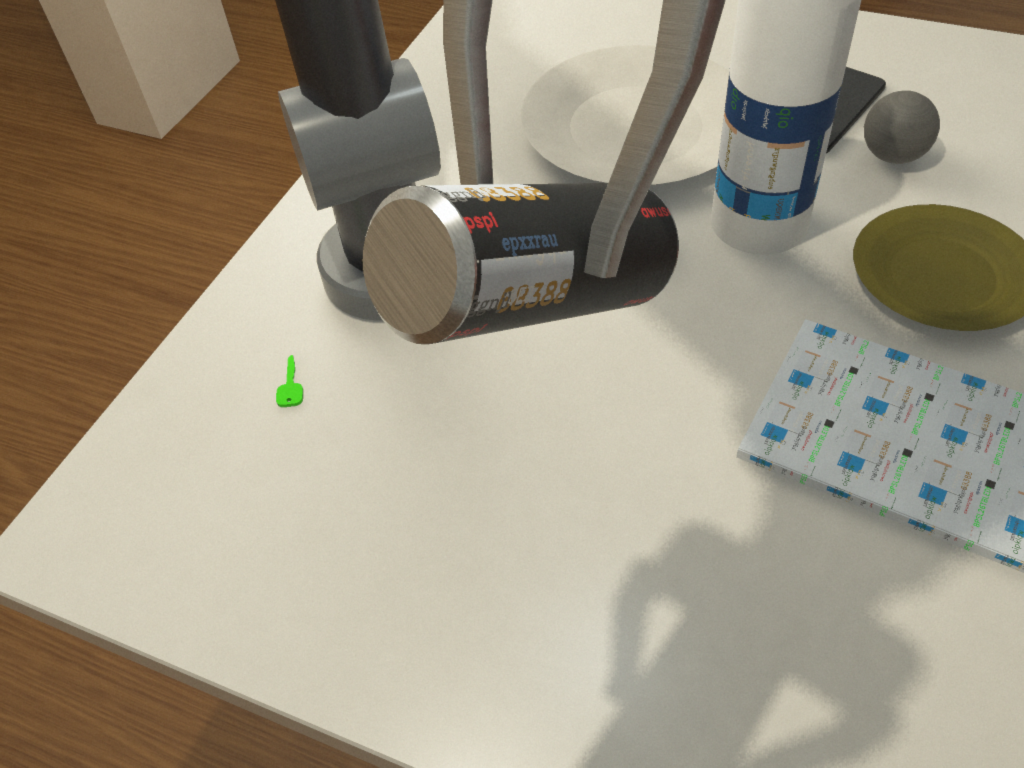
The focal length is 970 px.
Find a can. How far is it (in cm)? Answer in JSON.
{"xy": [504, 258], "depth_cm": 32.0}
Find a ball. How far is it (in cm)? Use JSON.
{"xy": [901, 127], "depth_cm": 88.2}
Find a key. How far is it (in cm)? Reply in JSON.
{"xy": [289, 388], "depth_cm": 79.6}
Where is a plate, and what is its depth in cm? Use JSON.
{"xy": [603, 107], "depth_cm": 101.0}
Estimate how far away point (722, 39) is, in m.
1.082
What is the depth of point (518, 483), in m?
0.728
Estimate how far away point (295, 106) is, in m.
0.711
